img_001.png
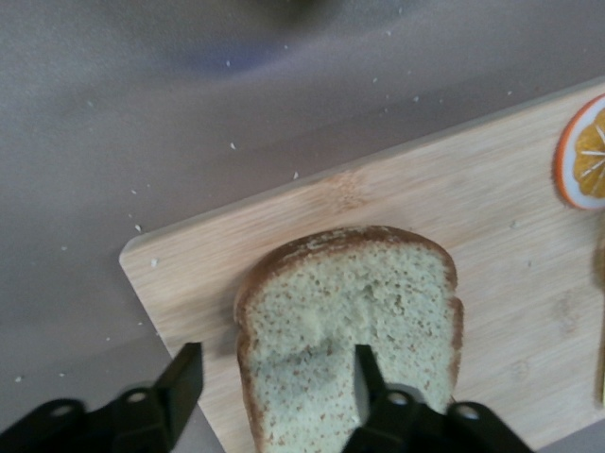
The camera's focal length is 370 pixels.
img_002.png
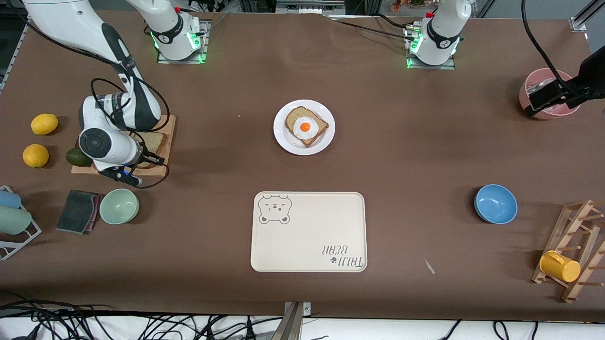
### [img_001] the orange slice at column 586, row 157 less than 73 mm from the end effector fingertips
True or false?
false

